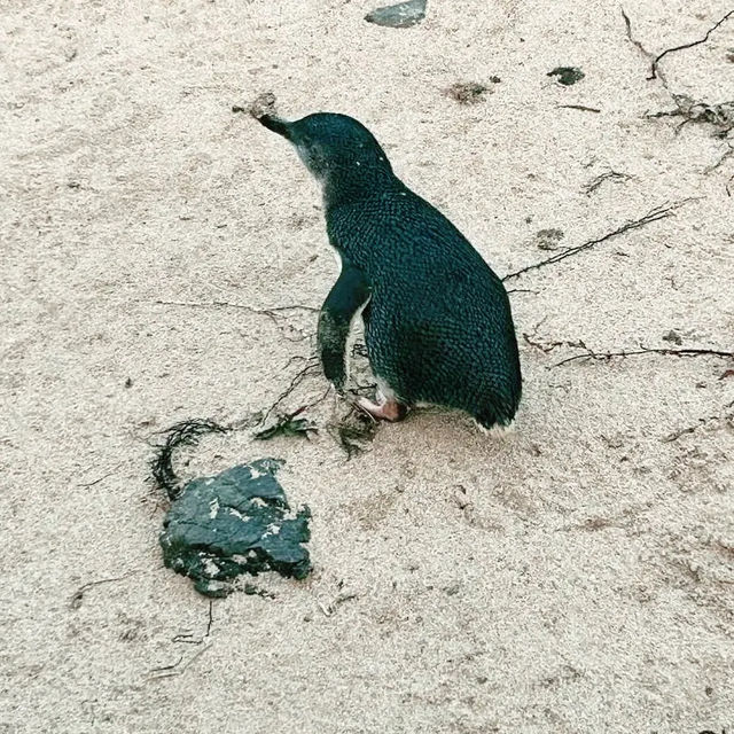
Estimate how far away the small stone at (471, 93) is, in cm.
356.4
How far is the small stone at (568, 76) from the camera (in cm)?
357.4
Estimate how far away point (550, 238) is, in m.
2.957
